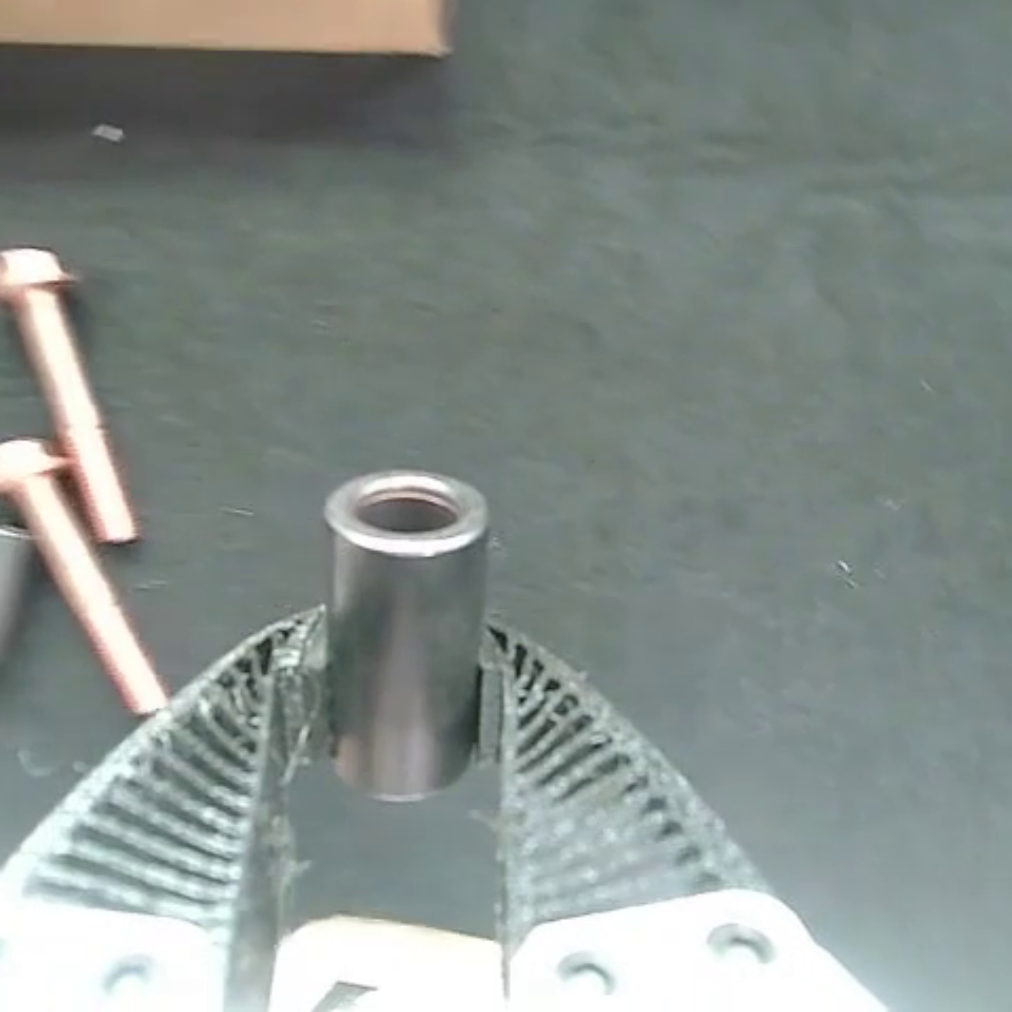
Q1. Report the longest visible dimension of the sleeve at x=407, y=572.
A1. ~0.042 metres

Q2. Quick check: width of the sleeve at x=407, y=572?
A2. ~0.019 metres

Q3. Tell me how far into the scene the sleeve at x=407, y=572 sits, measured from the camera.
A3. ~0.109 metres

